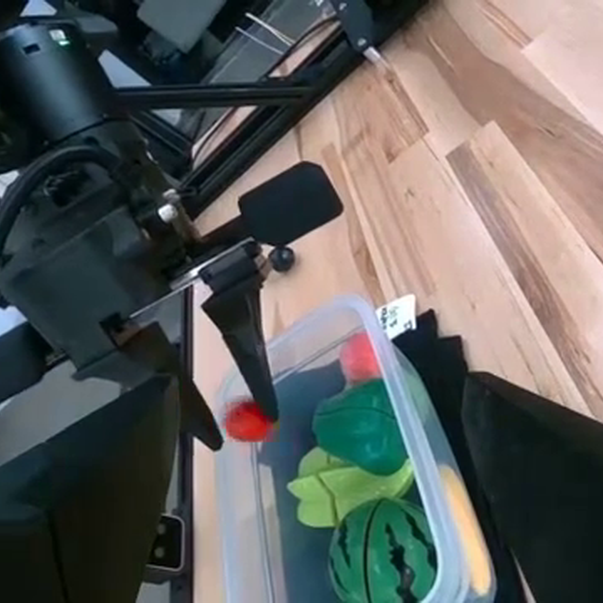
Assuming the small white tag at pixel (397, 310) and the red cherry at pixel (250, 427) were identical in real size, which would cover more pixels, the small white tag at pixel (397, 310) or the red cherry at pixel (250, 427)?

the red cherry

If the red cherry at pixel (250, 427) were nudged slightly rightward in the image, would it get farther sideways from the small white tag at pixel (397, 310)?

no

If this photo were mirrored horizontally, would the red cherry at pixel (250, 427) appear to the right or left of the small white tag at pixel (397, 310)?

right

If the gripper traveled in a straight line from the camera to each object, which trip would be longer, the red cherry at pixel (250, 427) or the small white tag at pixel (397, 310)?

the small white tag

